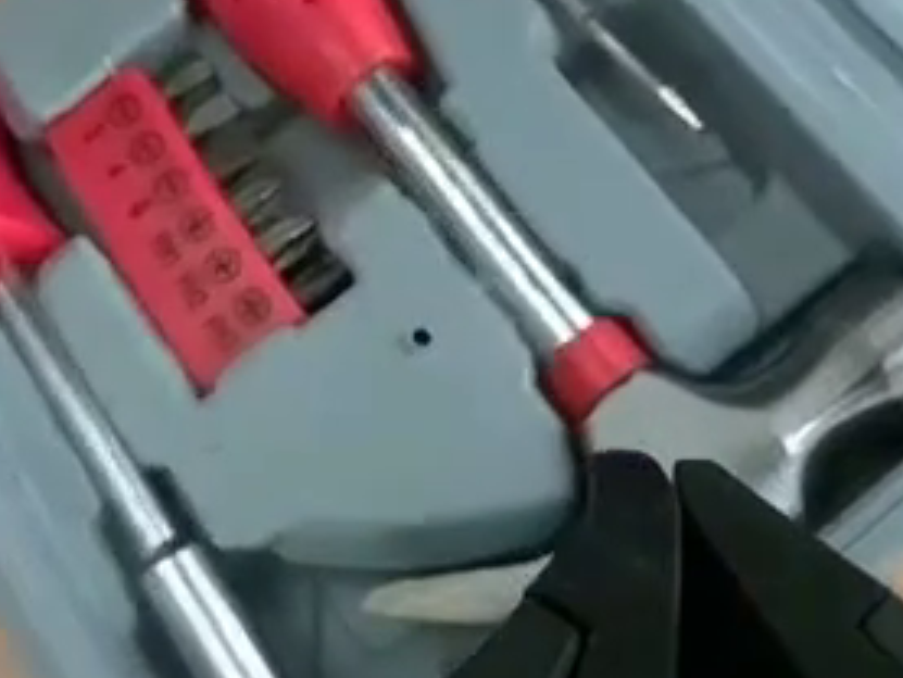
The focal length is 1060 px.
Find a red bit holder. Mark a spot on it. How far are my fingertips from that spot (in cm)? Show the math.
Where the fingertips would meet: at (685, 513), depth ≈ 10.9 cm
Red bit holder: at (177, 242), depth ≈ 14.0 cm
Ahead = object depth - fingertip depth = 14.0 - 10.9 = 3.1 cm
Right of the fingertips ≈ -6.4 cm
Down from the fingertips ≈ -3.0 cm
Distance = sqrt(ahead^2 + right^2 + down^2) = sqrt(3.1^2 + (-6.4)^2 + (-3.0)^2) = 7.7 cm
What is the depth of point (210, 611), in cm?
12.5
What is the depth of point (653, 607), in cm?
7.2
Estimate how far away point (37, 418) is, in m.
0.14
